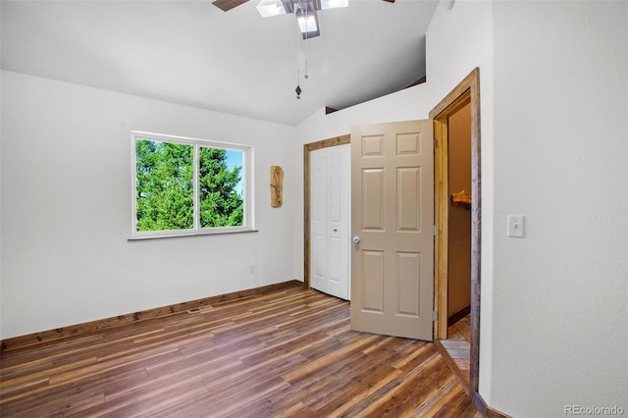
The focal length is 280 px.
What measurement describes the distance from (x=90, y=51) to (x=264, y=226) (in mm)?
2651

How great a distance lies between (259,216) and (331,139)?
4.90ft

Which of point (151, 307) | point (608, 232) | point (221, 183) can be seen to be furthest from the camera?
point (221, 183)

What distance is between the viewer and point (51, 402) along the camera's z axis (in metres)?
1.84

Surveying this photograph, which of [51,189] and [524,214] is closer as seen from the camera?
[524,214]

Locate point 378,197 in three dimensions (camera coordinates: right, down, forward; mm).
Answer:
(625, -110, 2740)

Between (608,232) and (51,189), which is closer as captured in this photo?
(608,232)

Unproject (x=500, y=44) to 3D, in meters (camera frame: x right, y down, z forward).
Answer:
(1.05, -0.93, 1.59)

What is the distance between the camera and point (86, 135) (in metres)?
2.80

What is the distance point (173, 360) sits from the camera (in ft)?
7.66

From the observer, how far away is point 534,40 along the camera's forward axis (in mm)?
1518

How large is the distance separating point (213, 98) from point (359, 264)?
8.46 feet

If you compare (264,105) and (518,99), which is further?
(264,105)

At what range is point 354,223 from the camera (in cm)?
285

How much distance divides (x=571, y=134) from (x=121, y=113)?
3.76 m

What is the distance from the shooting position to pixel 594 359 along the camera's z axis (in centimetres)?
144

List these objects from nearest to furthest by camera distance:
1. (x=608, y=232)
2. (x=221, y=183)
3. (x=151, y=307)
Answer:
(x=608, y=232), (x=151, y=307), (x=221, y=183)

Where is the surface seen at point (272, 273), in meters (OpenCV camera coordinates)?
(-0.63, 0.97, 4.24)

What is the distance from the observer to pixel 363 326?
9.25 feet

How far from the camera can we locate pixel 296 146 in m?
4.45

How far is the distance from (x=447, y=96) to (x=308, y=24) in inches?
46.9

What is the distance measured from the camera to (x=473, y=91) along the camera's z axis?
179cm

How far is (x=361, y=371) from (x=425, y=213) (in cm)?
143
